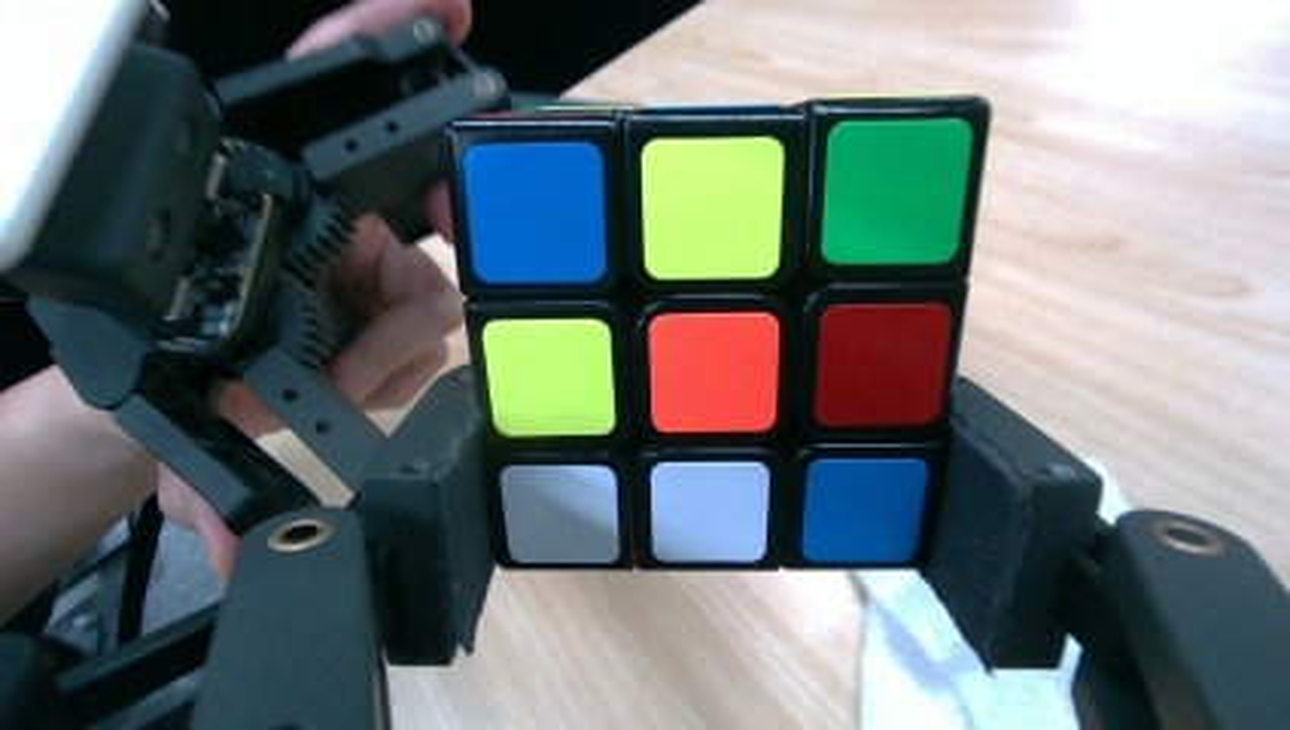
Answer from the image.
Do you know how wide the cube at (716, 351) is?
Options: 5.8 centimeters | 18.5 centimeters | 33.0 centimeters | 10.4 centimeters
5.8 centimeters
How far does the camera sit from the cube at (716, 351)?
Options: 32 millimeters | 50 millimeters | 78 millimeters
78 millimeters
